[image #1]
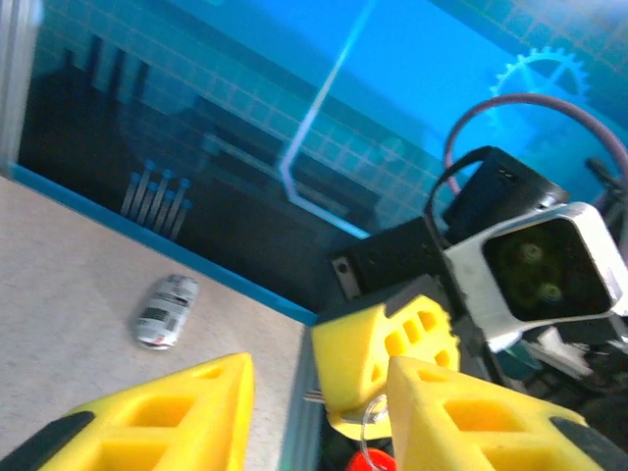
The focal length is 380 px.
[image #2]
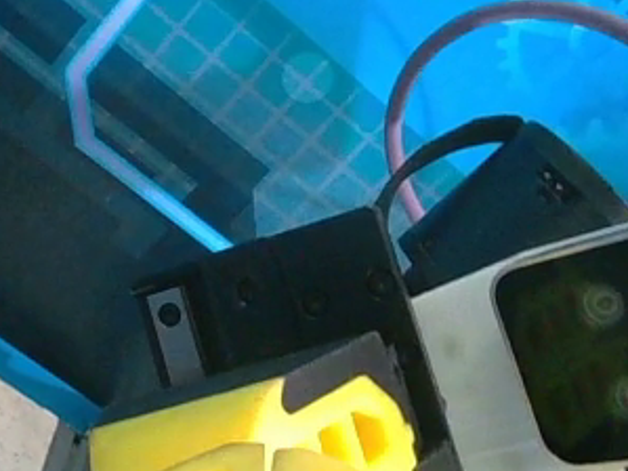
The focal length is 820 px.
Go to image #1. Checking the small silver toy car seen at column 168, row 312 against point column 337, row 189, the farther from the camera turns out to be point column 337, row 189.
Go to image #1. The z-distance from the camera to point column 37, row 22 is 63.3 cm.
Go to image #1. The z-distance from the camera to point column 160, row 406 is 7.2 cm.
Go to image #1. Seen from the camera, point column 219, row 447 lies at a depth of 6.6 cm.
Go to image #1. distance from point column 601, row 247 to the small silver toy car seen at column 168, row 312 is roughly 56.0 cm
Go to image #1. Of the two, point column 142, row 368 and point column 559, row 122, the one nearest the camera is point column 142, row 368.
